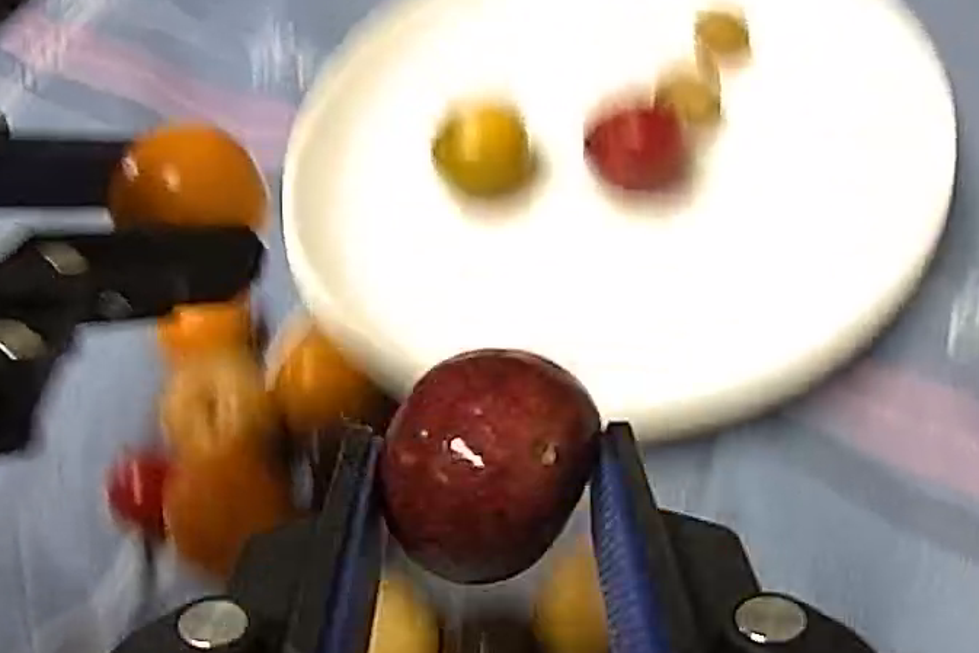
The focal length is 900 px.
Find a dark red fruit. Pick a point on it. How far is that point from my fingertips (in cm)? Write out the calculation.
Where the fingertips would meet: pixel (503, 472), depth ~ 12.9 cm
Dark red fruit: pixel (490, 486), depth ~ 10.5 cm
Forward = object depth - fingertip depth = 10.5 - 12.9 = -2.4 cm
Right of the fingertips ~ -0.2 cm
Down from the fingertips ~ -0.5 cm
Distance = sqrt(forward**2 + right**2 + down**2) = sqrt((-2.4)**2 + (-0.2)**2 + (-0.5)**2) = 2.5 cm
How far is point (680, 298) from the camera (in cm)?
30.2
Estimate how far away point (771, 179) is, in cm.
32.5
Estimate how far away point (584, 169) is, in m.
0.353
